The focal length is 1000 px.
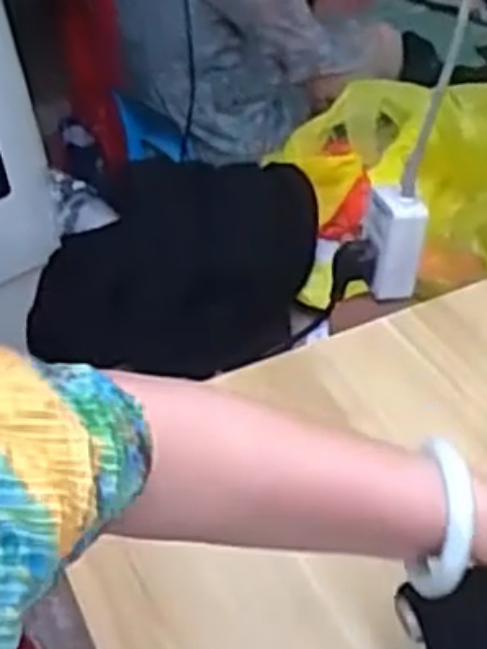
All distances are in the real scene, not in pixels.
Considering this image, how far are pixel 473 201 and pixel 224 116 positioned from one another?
88.8 centimetres

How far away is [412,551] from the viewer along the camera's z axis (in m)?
0.449

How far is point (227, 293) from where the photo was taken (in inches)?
42.82

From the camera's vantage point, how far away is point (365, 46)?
1.942 metres

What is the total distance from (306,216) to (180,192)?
15.0cm

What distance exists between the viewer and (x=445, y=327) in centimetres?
79.2

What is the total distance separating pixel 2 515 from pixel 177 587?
1.189ft

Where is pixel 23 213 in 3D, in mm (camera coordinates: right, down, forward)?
(-314, -158, 1446)

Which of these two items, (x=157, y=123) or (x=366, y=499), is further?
(x=157, y=123)

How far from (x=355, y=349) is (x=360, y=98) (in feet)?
1.576

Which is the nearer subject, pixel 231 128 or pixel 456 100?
pixel 456 100

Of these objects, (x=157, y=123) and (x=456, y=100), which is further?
(x=157, y=123)

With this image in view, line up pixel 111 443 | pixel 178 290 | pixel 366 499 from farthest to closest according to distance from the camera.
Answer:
pixel 178 290 > pixel 366 499 > pixel 111 443

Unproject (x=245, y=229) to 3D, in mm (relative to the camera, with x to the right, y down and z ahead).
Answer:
(3, -103, 1097)

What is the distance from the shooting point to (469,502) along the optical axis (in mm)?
435

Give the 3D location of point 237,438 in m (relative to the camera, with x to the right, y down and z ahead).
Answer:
(-0.002, 0.050, 0.434)

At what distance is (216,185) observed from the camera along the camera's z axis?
3.679ft

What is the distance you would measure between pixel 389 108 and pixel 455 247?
0.886 ft

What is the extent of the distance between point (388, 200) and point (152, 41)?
1.009 m

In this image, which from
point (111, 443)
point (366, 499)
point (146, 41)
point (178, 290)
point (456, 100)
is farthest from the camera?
point (146, 41)

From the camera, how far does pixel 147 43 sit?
5.747 feet

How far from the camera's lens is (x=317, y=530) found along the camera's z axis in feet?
1.458

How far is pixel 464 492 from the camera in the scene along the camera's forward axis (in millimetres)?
436
